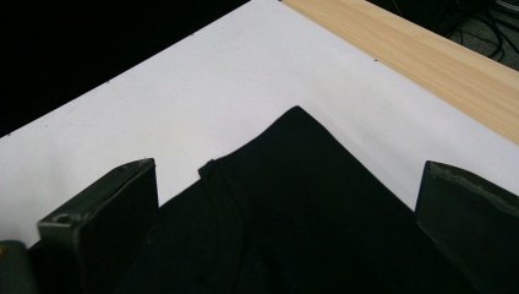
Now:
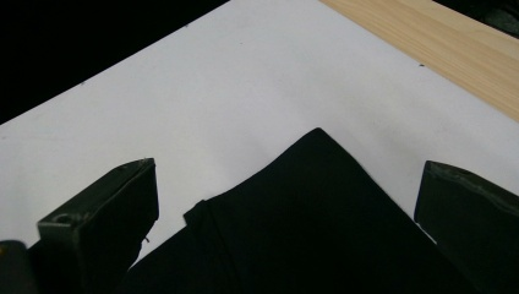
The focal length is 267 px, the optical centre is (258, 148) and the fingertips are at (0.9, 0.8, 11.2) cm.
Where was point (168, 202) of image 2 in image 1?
[183, 163]
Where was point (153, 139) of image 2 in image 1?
[169, 121]
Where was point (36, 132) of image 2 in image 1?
[73, 120]
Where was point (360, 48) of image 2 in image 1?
[330, 49]
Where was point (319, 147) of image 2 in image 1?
[299, 120]
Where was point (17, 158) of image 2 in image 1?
[60, 140]
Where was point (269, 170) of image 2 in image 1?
[263, 137]
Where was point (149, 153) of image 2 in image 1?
[167, 131]
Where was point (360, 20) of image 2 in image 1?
[333, 28]
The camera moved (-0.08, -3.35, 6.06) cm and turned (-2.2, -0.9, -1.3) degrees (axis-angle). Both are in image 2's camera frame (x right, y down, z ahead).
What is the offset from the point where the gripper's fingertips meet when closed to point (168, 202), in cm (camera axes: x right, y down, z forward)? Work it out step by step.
In image 1: (183, 163)
Lens distortion: small
Corrected for the turn = (183, 163) rotated by (2.2, 0.9, 1.3) degrees = (187, 151)
Disparity in y = 151 - 202 = -51 px
Pixels from centre = 151 - 148 = 3 px
Depth = (focal length * move down - pixels from centre * move ahead) / disparity = (267 * (-3.35) - 3 * 6.06) / (-51) = (-894.45 - 18.18) / (-51) = -912.63 / (-51) = 17.9 cm
Right of the camera = (x - centre x) * depth / focal length = (168 - 258) * 17.9 / 267 = -6.0 cm
Down from the camera = (y - centre y) * depth / focal length = (202 - 148) * 17.9 / 267 = 3.6 cm
From the fingertips = (right, down, depth) - fingertips = (-6.0, 3.6, 17.9) - (0.9, 0.8, 11.2) = (-6.9, 2.8, 6.7) cm
Between the fingers? no
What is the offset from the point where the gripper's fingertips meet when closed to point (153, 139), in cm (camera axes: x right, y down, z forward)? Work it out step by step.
In image 1: (169, 121)
Lens distortion: small
Corrected for the turn = (169, 121) rotated by (2.2, 0.9, 1.3) degrees = (174, 109)
Disparity in y = 109 - 139 = -30 px
Pixels from centre = 109 - 148 = -39 px
Depth = (focal length * move down - pixels from centre * move ahead) / disparity = (267 * (-3.35) - (-39) * 6.06) / (-30) = (-894.45 - (-236.34)) / (-30) = -658.11 / (-30) = 21.9 cm
Right of the camera = (x - centre x) * depth / focal length = (153 - 258) * 21.9 / 267 = -8.6 cm
Down from the camera = (y - centre y) * depth / focal length = (139 - 148) * 21.9 / 267 = -0.7 cm
From the fingertips = (right, down, depth) - fingertips = (-8.6, -0.7, 21.9) - (0.9, 0.8, 11.2) = (-9.5, -1.5, 10.7) cm
Between the fingers? no
